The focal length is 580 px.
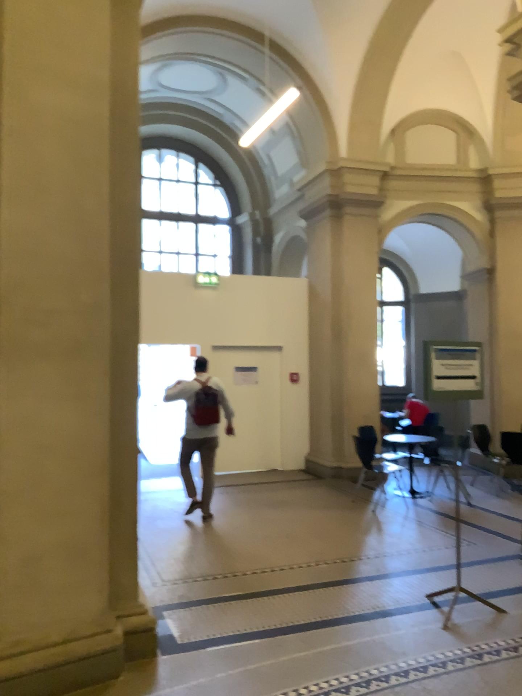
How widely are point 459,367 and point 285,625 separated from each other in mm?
2071

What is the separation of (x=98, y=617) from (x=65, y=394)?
1217 millimetres

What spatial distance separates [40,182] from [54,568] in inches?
79.4

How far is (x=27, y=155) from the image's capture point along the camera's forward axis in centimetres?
303

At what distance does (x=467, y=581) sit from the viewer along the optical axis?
14.0ft

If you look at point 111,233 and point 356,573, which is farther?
point 356,573

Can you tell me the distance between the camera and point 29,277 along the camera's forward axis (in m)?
3.02

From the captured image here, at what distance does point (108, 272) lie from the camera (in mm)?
3350

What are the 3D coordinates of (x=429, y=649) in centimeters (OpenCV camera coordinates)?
(97, 176, 332)

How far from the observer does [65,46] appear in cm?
317

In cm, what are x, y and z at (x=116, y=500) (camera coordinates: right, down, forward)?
(-82, 91, 333)

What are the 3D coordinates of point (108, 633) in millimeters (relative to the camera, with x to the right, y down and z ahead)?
(-822, 1593, 3172)

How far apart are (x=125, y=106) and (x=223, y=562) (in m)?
3.48

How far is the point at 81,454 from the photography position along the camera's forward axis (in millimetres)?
3154

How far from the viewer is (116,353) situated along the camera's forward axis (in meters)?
3.42

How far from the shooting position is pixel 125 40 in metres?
3.50

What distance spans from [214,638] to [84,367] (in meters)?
1.80

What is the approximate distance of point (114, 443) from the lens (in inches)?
132

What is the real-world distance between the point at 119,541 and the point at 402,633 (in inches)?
70.1
